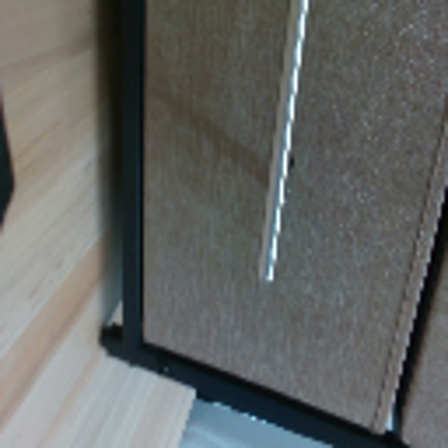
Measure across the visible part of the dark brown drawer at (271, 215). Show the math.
Actual size: about 18.5 cm
Opposite edges: (145, 215), (418, 215)
Size in the image = 418 - 145 = 273 px
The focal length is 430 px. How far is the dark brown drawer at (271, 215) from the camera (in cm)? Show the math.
Depth = focal length * actual size / size in the image = 430 * 18.5 / 273 = 29.1 cm
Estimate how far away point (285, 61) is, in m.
0.240
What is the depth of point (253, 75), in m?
0.272
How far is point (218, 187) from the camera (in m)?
0.299
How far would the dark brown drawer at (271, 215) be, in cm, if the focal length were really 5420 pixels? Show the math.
Depth = focal length * actual size / size in the image = 5420 * 18.5 / 273 = 367.3 cm
